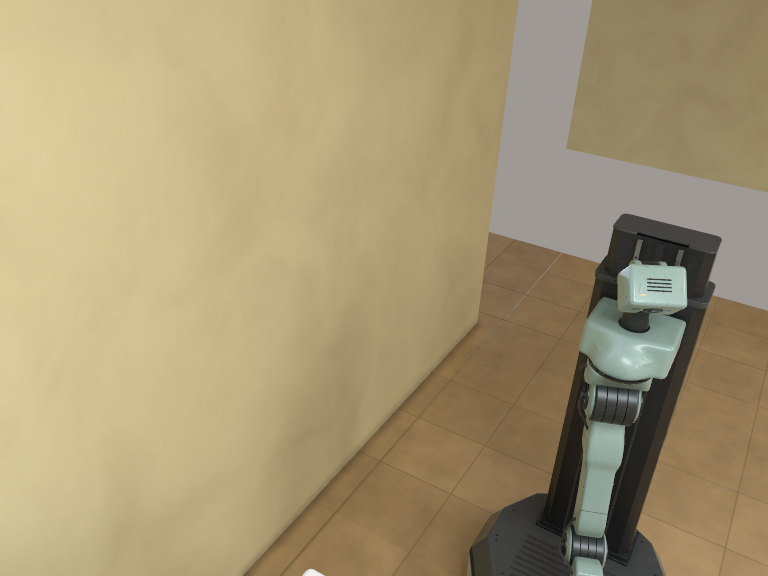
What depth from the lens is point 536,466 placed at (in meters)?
2.720

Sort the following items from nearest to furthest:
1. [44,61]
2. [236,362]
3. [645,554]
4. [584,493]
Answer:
[44,61] → [584,493] → [236,362] → [645,554]

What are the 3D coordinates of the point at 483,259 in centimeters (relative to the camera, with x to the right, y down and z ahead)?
(47.3, -13.5, 336.9)

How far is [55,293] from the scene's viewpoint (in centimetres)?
131.3

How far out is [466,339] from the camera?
344.0 centimetres

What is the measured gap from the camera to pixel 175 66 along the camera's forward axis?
1.400 meters

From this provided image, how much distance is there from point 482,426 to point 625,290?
1.517 metres

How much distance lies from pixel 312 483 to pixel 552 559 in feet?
2.848

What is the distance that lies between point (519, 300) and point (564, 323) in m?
0.287

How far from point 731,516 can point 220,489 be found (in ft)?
5.943

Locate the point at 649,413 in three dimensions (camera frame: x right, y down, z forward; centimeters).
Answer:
(67.0, 31.7, 179.0)

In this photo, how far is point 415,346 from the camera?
9.667ft

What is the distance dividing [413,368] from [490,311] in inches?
32.37

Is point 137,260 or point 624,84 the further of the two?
point 624,84

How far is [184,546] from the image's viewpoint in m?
1.921

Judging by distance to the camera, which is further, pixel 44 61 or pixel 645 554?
pixel 645 554

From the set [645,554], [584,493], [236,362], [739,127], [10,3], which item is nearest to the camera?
[10,3]

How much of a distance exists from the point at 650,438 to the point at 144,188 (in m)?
1.363

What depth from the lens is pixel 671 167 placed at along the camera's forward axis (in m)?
5.537

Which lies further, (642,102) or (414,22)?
(642,102)

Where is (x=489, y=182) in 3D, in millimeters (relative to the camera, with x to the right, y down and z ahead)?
(466, -466, 3128)

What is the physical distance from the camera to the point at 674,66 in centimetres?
522.3

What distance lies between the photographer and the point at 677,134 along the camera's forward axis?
5.411m
